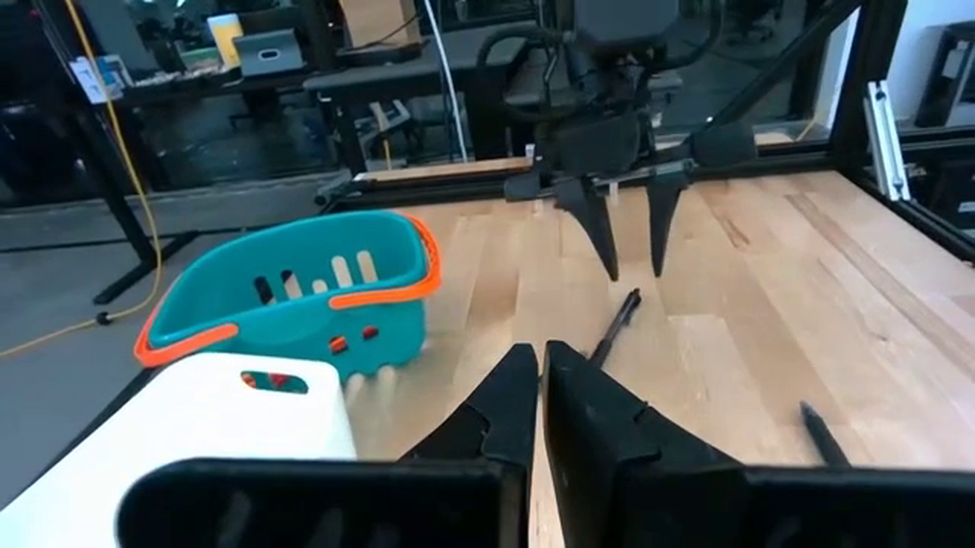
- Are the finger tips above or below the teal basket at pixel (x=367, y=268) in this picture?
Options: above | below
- below
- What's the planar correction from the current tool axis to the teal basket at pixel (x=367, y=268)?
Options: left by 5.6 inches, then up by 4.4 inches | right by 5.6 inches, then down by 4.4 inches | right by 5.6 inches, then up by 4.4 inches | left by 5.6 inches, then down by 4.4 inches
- left by 5.6 inches, then down by 4.4 inches
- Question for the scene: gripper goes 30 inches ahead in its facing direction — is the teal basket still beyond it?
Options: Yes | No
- No
